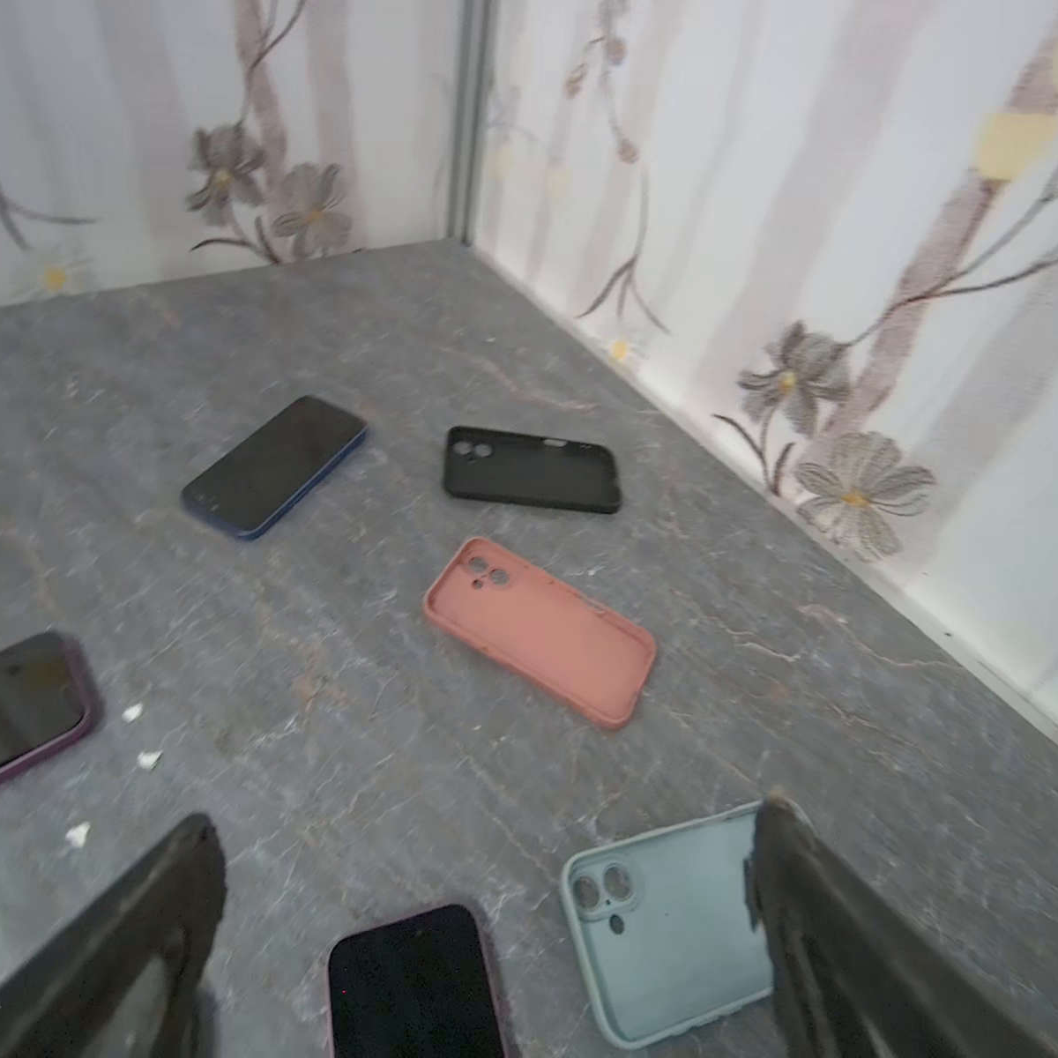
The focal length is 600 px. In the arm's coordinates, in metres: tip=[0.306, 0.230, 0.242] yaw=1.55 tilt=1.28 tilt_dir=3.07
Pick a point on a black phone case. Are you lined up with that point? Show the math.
Black phone case: at (510, 468)
Going straight down, the gripper lands at: (401, 1054)
Error right in the picture ≈ 0.063 m
Error up in the picture ≈ 0.355 m
Picture right, in the arm's axes = (cos(yaw), sin(yaw)) = (cos(1.55), sin(1.55)) = (0.021, 1.000)
Picture up, in the arm's axes = (-sin(yaw), cos(yaw)) = (-1.000, 0.021)
Move = error right × picture right + error up × picture up = 0.063 × (0.021, 1.000) + 0.355 × (-1.000, 0.021) = (-0.354, 0.070) m
New position = tip + move = (0.306, 0.230) + (-0.354, 0.070) = (-0.048, 0.300) m
Length of the move = √((-0.354)² + 0.070²) = 0.361 m
Lined up (within 0.02 m)? 0.361 ≥ 0.02, so no
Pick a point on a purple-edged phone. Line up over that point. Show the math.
Purple-edged phone: at (410, 982)
Going straight down, the gripper lands at: (401, 1054)
Error right in the picture ≈ 0.003 m
Error up in the picture ≈ 0.022 m
Picture right, in the arm's axes = (cos(yaw), sin(yaw)) = (cos(1.55), sin(1.55)) = (0.021, 1.000)
Picture up, in the arm's axes = (-sin(yaw), cos(yaw)) = (-1.000, 0.021)
Move = error right × picture right + error up × picture up = 0.003 × (0.021, 1.000) + 0.022 × (-1.000, 0.021) = (-0.022, 0.003) m
New position = tip + move = (0.306, 0.230) + (-0.022, 0.003) = (0.284, 0.233) m
Length of the move = √((-0.022)² + 0.003²) = 0.022 m
Lined up to begin with (within 0.02 m)? 0.022 ≥ 0.02, so no
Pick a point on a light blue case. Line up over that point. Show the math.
Light blue case: at (674, 960)
Going straight down, the gripper lands at: (401, 1054)
Error right in the picture ≈ 0.129 m
Error up in the picture ≈ 0.033 m
Picture right, in the arm's axes = (cos(yaw), sin(yaw)) = (cos(1.55), sin(1.55)) = (0.021, 1.000)
Picture up, in the arm's axes = (-sin(yaw), cos(yaw)) = (-1.000, 0.021)
Move = error right × picture right + error up × picture up = 0.129 × (0.021, 1.000) + 0.033 × (-1.000, 0.021) = (-0.030, 0.130) m
New position = tip + move = (0.306, 0.230) + (-0.030, 0.130) = (0.276, 0.360) m
Length of the move = √((-0.030)² + 0.130²) = 0.133 m
Lined up to begin with (within 0.02 m)? 0.133 ≥ 0.02, so no
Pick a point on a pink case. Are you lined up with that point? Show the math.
Pink case: at (498, 604)
Going straight down, the gripper lands at: (401, 1054)
Error right in the picture ≈ 0.049 m
Error up in the picture ≈ 0.222 m
Picture right, in the arm's axes = (cos(yaw), sin(yaw)) = (cos(1.55), sin(1.55)) = (0.021, 1.000)
Picture up, in the arm's axes = (-sin(yaw), cos(yaw)) = (-1.000, 0.021)
Move = error right × picture right + error up × picture up = 0.049 × (0.021, 1.000) + 0.222 × (-1.000, 0.021) = (-0.221, 0.054) m
New position = tip + move = (0.306, 0.230) + (-0.221, 0.054) = (0.085, 0.284) m
Length of the move = √((-0.221)² + 0.054²) = 0.228 m
Lined up (within 0.02 m)? 0.228 ≥ 0.02, so no
